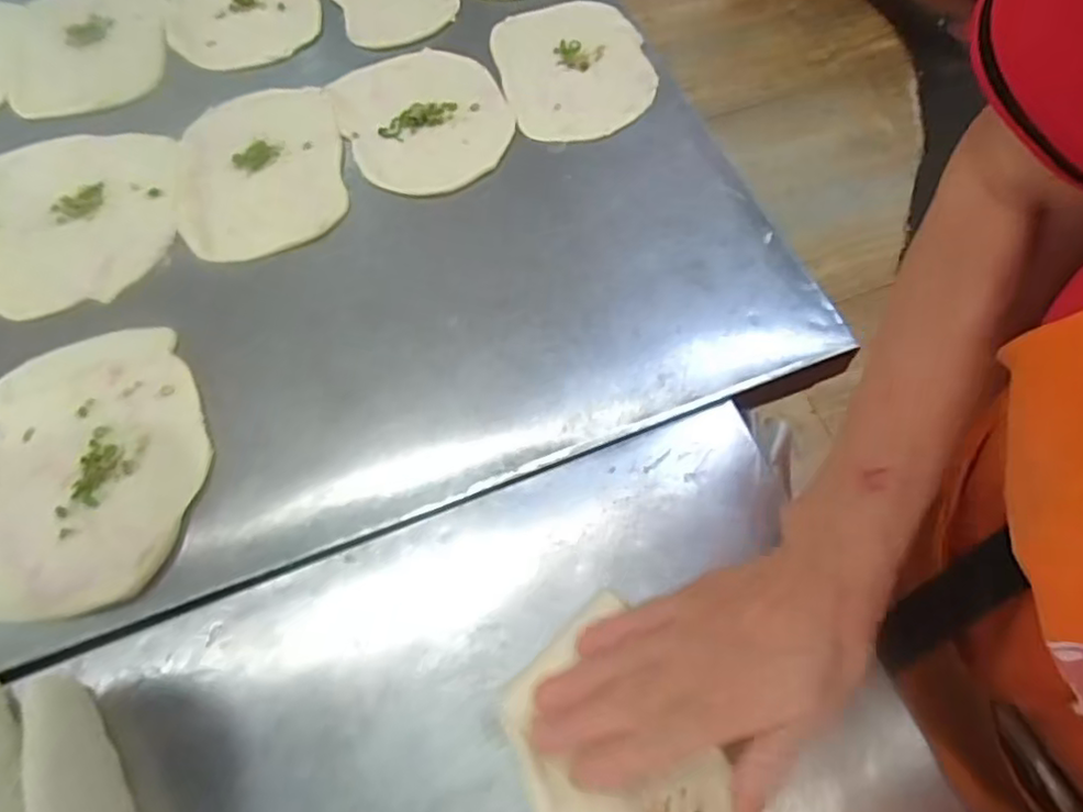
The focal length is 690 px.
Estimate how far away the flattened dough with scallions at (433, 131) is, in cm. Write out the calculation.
Edges: (350, 149), (504, 97)
Real size ≈ 13.4 cm
Size in the image = √((504 − 350)² + (149 − 97)²) = 163 px
Depth = focal length × real size / size in the image = 690 × 13.4 / 163 = 56.7 cm
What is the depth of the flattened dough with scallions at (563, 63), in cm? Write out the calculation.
Edges: (498, 74), (658, 74)
Real size ≈ 14.0 cm
Size in the image = 658 − 498 = 160 px
Depth = focal length × real size / size in the image = 690 × 14.0 / 160 = 60.4 cm
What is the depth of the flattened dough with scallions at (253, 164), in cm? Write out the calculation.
Edges: (260, 90), (260, 258)
Real size ≈ 13.1 cm
Size in the image = 258 − 90 = 168 px
Depth = focal length × real size / size in the image = 690 × 13.1 / 168 = 53.8 cm
